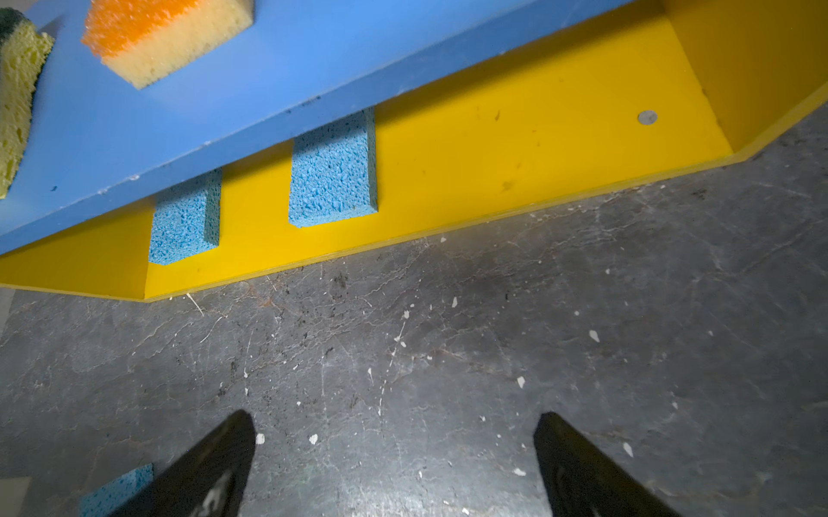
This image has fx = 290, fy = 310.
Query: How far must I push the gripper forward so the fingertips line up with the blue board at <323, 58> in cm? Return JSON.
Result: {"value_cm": 5.5}
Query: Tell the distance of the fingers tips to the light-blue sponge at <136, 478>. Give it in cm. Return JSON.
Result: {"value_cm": 32.8}
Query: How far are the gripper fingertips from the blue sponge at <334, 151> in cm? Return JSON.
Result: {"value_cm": 20.3}
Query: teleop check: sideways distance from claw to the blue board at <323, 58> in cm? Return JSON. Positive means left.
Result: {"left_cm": 2.7}
